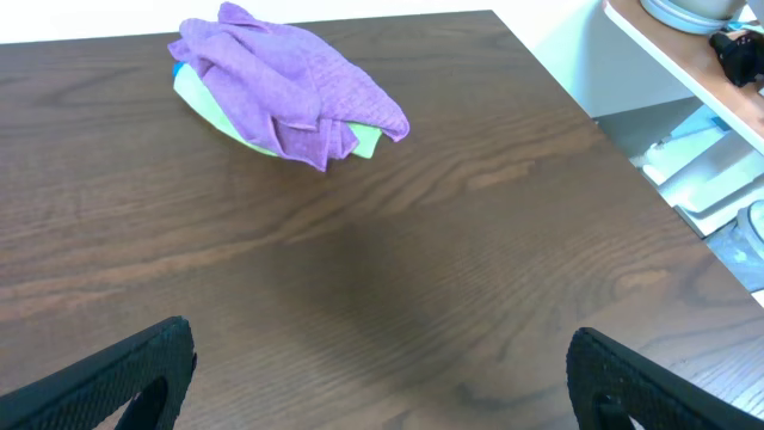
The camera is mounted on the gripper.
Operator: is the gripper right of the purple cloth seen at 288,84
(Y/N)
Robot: Y
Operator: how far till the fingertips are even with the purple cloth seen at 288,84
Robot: approximately 31.7 centimeters
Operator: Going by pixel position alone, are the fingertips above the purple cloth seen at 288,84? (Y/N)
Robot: N
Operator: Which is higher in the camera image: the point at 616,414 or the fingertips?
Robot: the fingertips
